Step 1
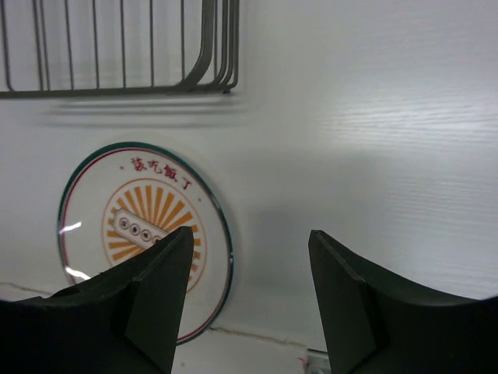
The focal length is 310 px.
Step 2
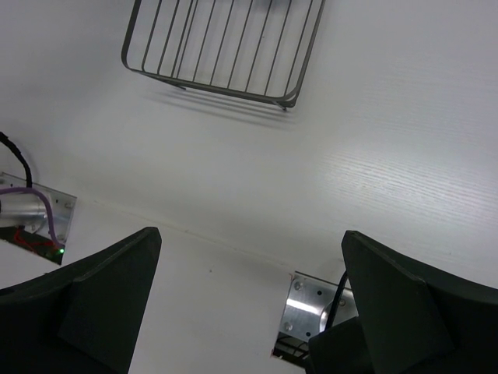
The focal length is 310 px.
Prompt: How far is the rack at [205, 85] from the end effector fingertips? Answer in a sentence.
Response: Distance from the claw tips to the rack at [205, 85] is estimated at 30.5 cm.

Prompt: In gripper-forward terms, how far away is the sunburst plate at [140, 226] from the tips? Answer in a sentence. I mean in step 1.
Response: Ignoring sideways offset, the sunburst plate at [140, 226] is ahead of the fingertips along the tool axis by 9.3 cm.

